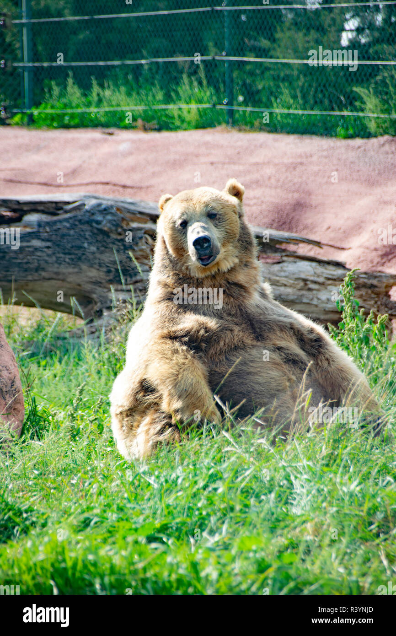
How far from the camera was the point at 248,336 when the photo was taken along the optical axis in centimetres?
730

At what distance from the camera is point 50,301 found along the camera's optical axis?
1387cm

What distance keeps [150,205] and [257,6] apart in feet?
33.0

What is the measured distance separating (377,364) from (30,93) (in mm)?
17305

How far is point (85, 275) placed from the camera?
13.0 meters

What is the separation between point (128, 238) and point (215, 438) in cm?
620

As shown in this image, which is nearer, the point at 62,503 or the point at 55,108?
the point at 62,503

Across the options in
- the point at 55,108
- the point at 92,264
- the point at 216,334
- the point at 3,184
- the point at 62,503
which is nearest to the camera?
the point at 62,503

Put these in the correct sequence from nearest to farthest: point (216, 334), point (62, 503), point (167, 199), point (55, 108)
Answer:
point (62, 503) < point (216, 334) < point (167, 199) < point (55, 108)

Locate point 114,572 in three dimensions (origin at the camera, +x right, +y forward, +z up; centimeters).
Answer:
(-32, 443, -99)

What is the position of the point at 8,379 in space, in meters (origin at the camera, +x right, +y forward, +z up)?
(-1.37, 8.29, -0.45)

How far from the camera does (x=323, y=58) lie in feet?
69.9

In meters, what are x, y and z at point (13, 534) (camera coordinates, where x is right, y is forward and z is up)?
(-0.88, 5.47, -1.04)

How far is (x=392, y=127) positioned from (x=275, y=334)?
483 inches

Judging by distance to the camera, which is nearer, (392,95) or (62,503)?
(62,503)

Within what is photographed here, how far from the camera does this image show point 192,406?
666 cm

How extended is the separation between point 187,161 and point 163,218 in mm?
10495

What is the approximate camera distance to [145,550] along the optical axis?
462cm

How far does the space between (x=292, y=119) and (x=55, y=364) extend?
10.0 m

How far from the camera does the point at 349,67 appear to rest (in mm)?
21141

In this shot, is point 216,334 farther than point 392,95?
No

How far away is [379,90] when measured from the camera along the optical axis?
20469mm
